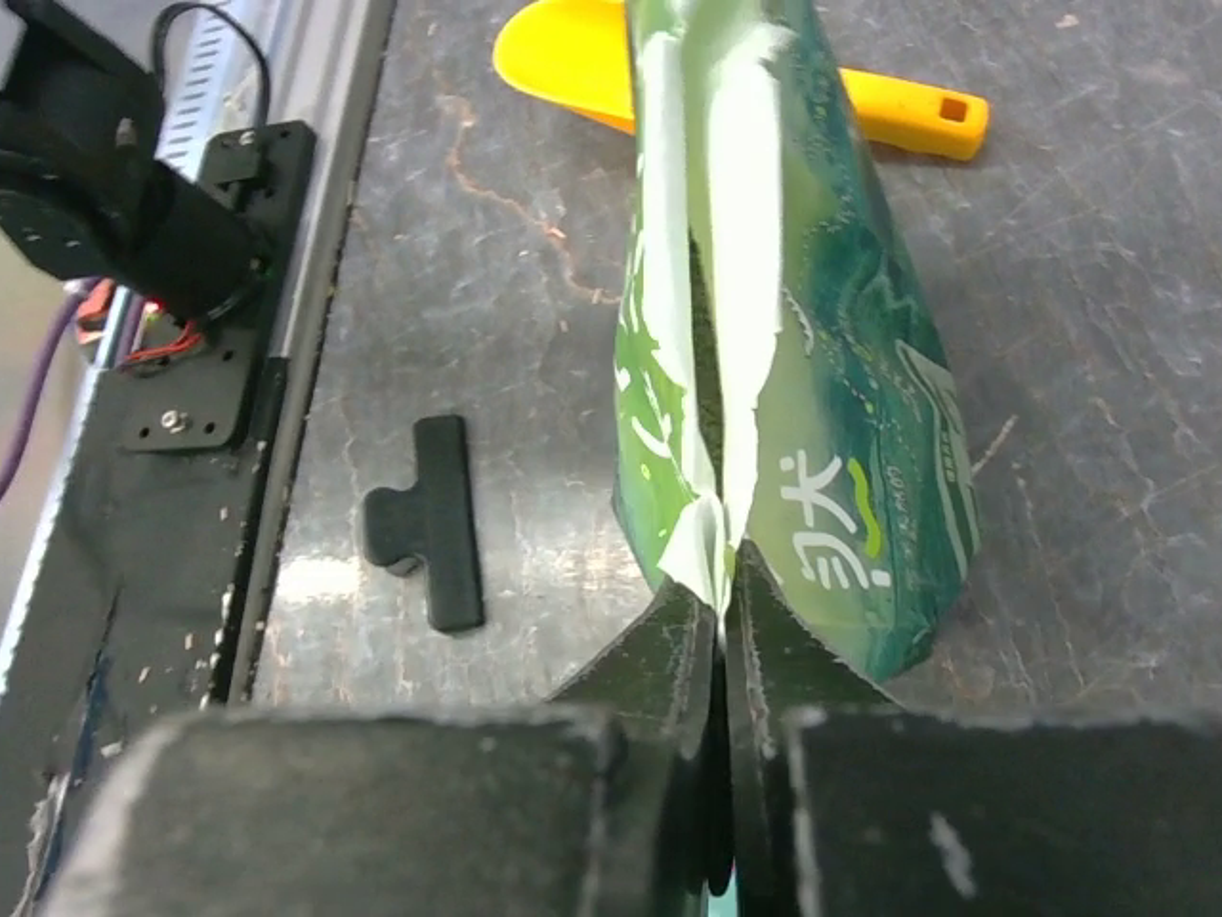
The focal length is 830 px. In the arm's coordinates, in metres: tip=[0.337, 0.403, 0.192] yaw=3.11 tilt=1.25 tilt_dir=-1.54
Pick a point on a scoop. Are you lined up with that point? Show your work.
Scoop: pixel (564, 39)
Going straight down, the gripper lands at: (720, 557)
Error right in the picture ≈ -0.102 m
Error up in the picture ≈ 0.286 m
Picture right, in the arm's axes = (cos(yaw), sin(yaw)) = (cos(3.11), sin(3.11)) = (-1.000, 0.032)
Picture up, in the arm's axes = (-sin(yaw), cos(yaw)) = (-0.032, -1.000)
Move = error right × picture right + error up × picture up = -0.102 × (-1.000, 0.032) + 0.286 × (-0.032, -1.000) = (0.093, -0.289) m
Goal = tip + move = (0.337, 0.403) + (0.093, -0.289) = (0.430, 0.114) m
Distance to move = √(0.093² + (-0.289)²) = 0.304 m
Lined up (within 0.02 m)? 0.304 ≥ 0.02, so no
